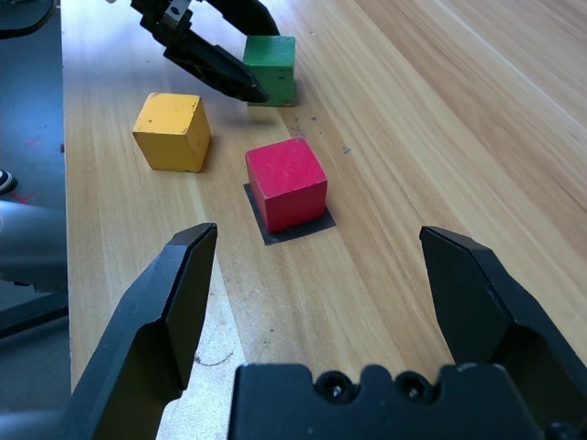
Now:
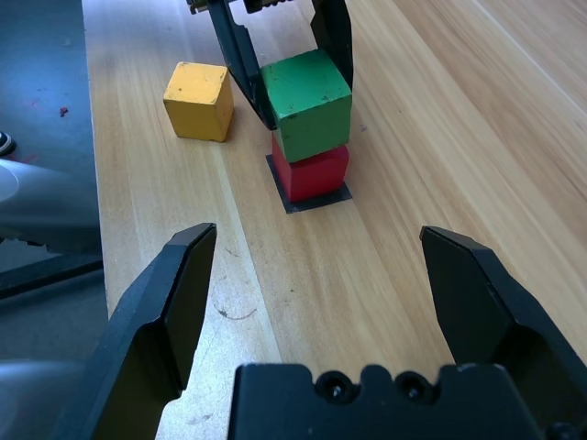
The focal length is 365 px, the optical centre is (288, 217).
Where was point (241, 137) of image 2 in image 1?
[218, 166]
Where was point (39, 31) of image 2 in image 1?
[41, 72]
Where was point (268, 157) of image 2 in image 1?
[246, 186]
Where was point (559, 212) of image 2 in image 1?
[561, 229]
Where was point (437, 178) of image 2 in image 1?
[426, 199]
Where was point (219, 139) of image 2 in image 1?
[195, 170]
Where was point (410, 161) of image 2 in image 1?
[396, 183]
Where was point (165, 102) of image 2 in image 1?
[135, 134]
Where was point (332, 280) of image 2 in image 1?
[315, 317]
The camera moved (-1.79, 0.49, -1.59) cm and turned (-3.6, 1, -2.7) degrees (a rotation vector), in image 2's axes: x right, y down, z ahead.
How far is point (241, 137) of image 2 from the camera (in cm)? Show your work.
In image 1: (218, 166)
Lens distortion: small
Corrected for the turn = (218, 166) rotated by (3.6, -1, 2.7) degrees = (214, 139)
Disparity in x = 214 - 241 = -27 px
Pixels from centre = 214 - 288 = -74 px
Depth = (focal length * move right - pixels from centre * move ahead) / disparity = (365 * (-1.79) - (-74) * (-1.59)) / (-27) = (-653.35 - 117.66) / (-27) = -771.01 / (-27) = 28.6 cm
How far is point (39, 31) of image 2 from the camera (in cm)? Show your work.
In image 1: (41, 72)
Lens distortion: small
Corrected for the turn = (41, 72) rotated by (3.6, -1, 2.7) degrees = (32, 30)
Disparity in x = 32 - 39 = -7 px, too small to triangulate
Depth by eye ~ 148.2 cm
